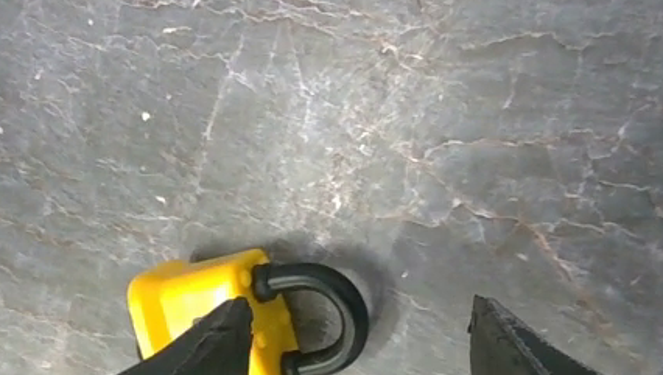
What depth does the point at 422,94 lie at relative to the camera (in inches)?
6.83

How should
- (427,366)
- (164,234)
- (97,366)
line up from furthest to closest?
1. (97,366)
2. (164,234)
3. (427,366)

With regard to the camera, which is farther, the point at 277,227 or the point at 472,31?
the point at 277,227

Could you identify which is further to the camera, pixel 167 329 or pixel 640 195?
pixel 167 329

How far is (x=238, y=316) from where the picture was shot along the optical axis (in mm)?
134

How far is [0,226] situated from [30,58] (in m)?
0.06

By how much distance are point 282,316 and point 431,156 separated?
64 mm

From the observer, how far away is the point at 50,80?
22.5 centimetres

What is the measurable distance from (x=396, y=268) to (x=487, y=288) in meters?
0.03

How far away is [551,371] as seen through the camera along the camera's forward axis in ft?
0.32

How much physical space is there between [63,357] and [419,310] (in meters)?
0.14

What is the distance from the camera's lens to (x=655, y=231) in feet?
0.51

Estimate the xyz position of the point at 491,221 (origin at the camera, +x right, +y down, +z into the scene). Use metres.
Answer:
(0.041, 0.009, 0.171)

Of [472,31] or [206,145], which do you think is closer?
[472,31]

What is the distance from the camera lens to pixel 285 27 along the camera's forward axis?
187 mm

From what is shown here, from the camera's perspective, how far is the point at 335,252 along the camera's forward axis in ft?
0.63

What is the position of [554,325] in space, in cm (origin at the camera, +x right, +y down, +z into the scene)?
(5.7, 3.6, 16.8)

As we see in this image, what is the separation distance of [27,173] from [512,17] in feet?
0.56

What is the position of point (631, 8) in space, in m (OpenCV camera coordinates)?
(0.067, -0.040, 0.150)

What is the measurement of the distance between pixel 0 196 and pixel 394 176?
149mm

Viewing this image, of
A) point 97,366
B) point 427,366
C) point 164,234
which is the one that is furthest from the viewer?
point 97,366

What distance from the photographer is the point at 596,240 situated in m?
0.16

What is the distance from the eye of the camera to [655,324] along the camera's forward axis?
157 mm
